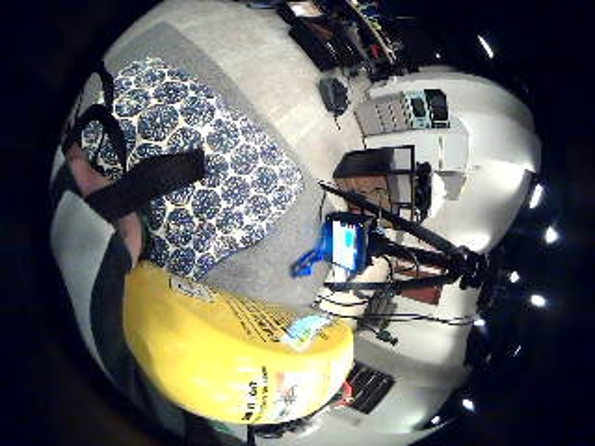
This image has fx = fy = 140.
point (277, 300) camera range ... 26.3 centimeters
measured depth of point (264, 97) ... 70.3 centimeters
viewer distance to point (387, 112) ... 133.8 centimeters
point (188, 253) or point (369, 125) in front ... Point (188, 253)
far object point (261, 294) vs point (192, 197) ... Point (261, 294)
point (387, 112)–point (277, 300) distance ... 216.2 centimeters
